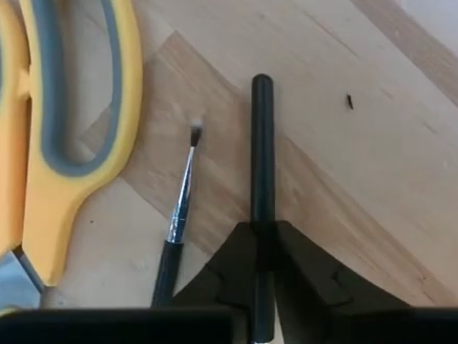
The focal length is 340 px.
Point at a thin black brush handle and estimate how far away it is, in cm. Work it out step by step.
Pixel: (262, 83)
Edges: (263, 75), (263, 342)
Size in pixels = 342 - 75 = 267 px
Physical size: about 7.7 cm
Distance = focal length * physical size / size in pixels = 340 * 7.7 / 267 = 9.8 cm
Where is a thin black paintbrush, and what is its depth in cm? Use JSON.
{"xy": [171, 255], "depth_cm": 10.2}
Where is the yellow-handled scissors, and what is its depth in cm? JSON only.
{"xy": [30, 186], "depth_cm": 9.3}
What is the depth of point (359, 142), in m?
0.10
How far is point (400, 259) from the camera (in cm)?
10.3
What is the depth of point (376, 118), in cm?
9.9
